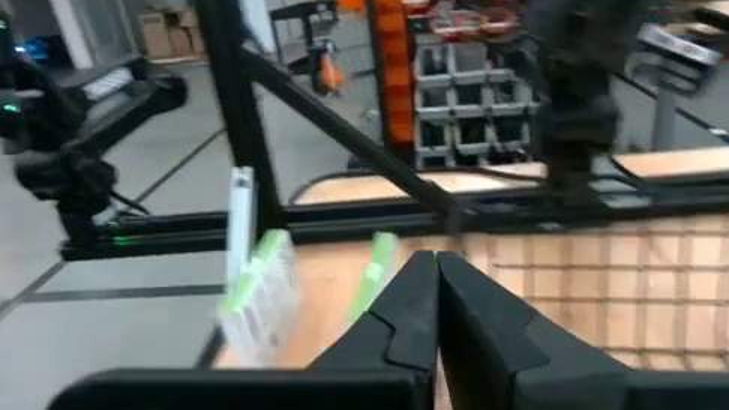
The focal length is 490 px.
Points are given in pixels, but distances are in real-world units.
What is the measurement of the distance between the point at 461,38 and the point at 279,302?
1766 mm

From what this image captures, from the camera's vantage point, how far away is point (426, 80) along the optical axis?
6.729 ft

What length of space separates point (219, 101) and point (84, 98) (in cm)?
18.5

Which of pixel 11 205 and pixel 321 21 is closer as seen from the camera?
pixel 11 205

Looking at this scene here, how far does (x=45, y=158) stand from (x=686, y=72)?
2.065 feet

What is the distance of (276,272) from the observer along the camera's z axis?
16.82 inches

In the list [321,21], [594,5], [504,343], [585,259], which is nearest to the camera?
[504,343]

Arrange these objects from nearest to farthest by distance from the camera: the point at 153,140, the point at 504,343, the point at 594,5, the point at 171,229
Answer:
the point at 504,343, the point at 594,5, the point at 171,229, the point at 153,140

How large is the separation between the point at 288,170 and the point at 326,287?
2330 millimetres

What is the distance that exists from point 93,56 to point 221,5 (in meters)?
5.063

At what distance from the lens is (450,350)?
0.087 meters

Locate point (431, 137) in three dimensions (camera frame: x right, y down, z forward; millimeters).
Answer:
(303, -305, 2175)

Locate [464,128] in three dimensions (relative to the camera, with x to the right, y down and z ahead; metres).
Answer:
(0.442, -0.338, 2.117)

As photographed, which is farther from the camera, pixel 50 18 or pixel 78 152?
pixel 50 18

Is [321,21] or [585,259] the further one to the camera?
[321,21]

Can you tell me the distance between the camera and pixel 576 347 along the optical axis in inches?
2.47

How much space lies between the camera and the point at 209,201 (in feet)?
8.405

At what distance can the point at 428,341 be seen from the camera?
0.216 ft

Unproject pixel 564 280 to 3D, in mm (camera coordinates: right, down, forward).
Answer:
(193, 72, 461)

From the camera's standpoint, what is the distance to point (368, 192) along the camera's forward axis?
2.205 feet

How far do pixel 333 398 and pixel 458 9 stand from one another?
2202 millimetres

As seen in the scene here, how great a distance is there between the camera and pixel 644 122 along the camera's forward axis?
2.798m

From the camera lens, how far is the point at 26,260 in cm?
241.2
